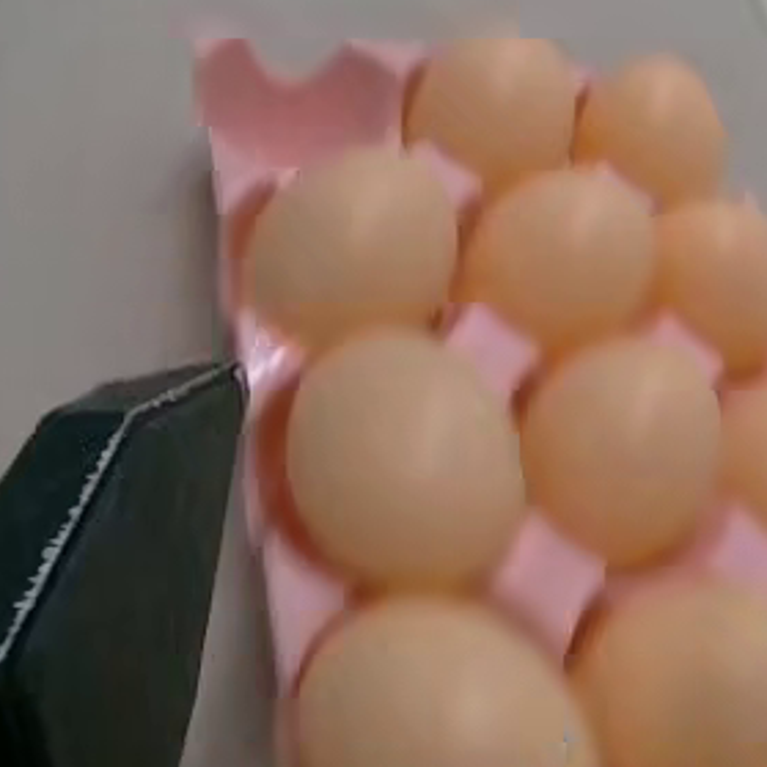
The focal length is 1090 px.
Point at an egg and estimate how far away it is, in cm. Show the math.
Pixel: (375, 746)
Edges: (296, 693), (594, 744)
Size in the image = sqrt((594 - 296)**2 + (744 - 693)**2) = 302 px
Actual size ~ 4.7 cm
Depth = focal length * actual size / size in the image = 1090 * 4.7 / 302 = 17.0 cm
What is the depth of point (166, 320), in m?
0.232
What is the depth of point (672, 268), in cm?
24.8
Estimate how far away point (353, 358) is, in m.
0.199
